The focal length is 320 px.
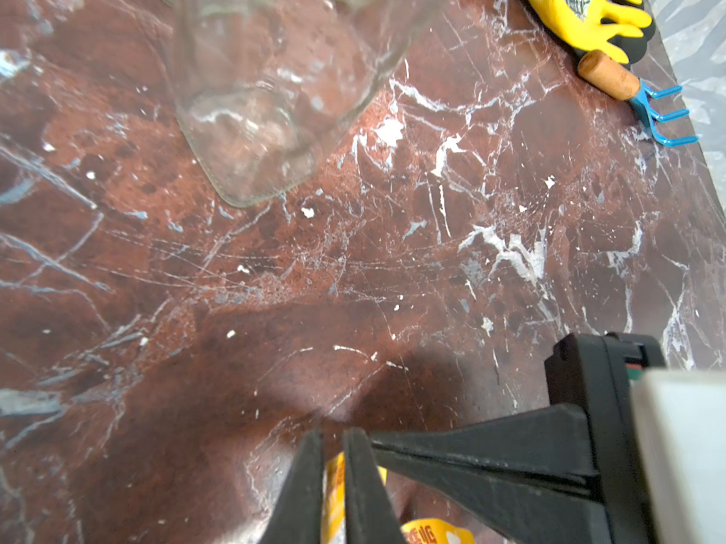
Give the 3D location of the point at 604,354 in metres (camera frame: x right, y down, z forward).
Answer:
(0.084, 0.027, 0.122)

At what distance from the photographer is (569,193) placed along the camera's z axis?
0.944 feet

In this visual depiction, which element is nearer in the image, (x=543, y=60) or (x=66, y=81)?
(x=66, y=81)

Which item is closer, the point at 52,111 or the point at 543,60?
the point at 52,111

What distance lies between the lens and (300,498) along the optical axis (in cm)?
6.7

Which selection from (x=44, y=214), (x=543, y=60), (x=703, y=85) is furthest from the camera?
(x=703, y=85)

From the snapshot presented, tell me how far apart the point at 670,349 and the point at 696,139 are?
0.831 ft

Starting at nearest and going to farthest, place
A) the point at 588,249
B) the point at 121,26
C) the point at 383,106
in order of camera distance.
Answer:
the point at 121,26
the point at 383,106
the point at 588,249

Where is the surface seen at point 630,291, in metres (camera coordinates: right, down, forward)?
(0.235, 0.016, 0.306)

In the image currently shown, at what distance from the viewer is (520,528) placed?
106mm

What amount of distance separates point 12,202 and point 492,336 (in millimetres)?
232

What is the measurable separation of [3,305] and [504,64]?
343 millimetres

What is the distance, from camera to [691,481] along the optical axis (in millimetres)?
74

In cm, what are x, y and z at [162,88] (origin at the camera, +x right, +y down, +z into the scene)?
(-8.8, -7.5, 12.9)

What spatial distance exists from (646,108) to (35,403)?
55.9 centimetres

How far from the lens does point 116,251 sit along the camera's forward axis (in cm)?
11.0

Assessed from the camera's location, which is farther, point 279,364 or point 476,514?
point 279,364

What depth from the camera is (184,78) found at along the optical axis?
0.14m

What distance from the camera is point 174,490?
0.11 meters

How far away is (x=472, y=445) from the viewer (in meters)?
0.12

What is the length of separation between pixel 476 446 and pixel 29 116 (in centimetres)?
19.7

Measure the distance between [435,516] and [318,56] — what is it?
23.3cm

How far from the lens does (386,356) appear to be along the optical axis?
0.16 meters
